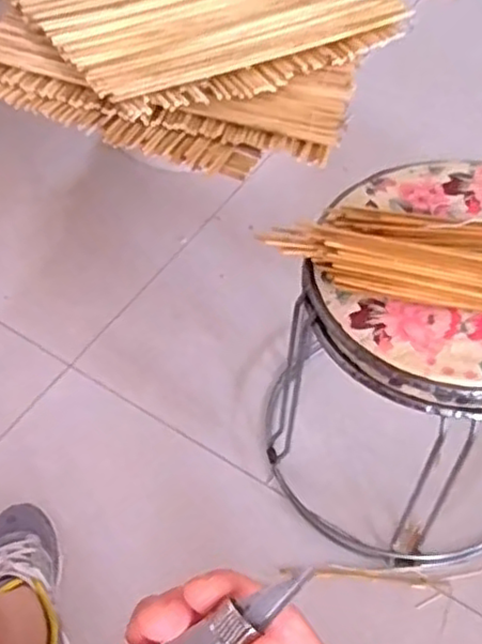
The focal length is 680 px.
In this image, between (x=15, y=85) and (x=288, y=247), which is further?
(x=15, y=85)

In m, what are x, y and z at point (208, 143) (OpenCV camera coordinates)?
(-0.047, -0.241, 0.985)

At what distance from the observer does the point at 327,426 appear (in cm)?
90.5

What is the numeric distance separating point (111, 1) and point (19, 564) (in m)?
0.86

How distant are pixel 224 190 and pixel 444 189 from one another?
0.55m

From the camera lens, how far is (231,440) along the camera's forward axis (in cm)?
89.0

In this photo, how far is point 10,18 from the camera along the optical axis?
111.4cm

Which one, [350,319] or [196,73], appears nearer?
[350,319]

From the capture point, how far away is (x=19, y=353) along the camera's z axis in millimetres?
995

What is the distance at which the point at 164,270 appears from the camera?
1.10 metres

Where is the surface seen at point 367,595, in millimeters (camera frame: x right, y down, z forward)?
(149, 324, 775)

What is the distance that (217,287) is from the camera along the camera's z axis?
3.591 feet

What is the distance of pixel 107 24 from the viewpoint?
1.09m

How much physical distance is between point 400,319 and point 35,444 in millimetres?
550

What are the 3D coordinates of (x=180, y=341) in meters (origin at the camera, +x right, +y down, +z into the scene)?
(-0.095, 0.034, 1.040)

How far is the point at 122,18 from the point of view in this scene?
1.10 m

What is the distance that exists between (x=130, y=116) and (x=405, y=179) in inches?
17.28

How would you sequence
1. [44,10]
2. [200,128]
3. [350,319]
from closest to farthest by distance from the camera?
[350,319] < [200,128] < [44,10]

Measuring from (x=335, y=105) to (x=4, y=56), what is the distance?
19.12 inches

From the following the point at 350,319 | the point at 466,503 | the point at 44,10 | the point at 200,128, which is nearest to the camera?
the point at 350,319

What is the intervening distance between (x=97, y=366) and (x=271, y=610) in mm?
816

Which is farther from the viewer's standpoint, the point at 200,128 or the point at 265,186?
the point at 265,186

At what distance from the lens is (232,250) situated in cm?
113.0
